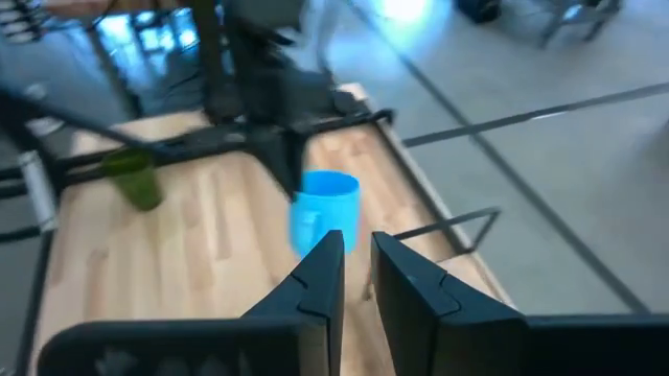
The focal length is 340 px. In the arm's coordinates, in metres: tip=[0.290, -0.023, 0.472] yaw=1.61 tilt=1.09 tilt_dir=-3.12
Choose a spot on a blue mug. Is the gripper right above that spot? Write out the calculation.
Blue mug: at (326, 205)
Where the gripper would land: below the image
Gap right in the image ≈ -0.012 m
Gap up in the image ≈ 0.175 m
Image right, in the arm's axes = (cos(yaw), sin(yaw)) = (cos(1.61), sin(1.61)) = (-0.039, 0.999)
Image up, in the arm's axes = (-sin(yaw), cos(yaw)) = (-0.999, -0.039)
Move = gap right * image right + gap up * image up = -0.012 * (-0.039, 0.999) + 0.175 * (-0.999, -0.039) = (-0.174, -0.019) m
New position = tip + move = (0.290, -0.023) + (-0.174, -0.019) = (0.116, -0.042) m
Distance to move = sqrt((-0.174)^2 + (-0.019)^2) = 0.175 m
Lined up (within 0.02 m)? 0.175 >= 0.02, so no
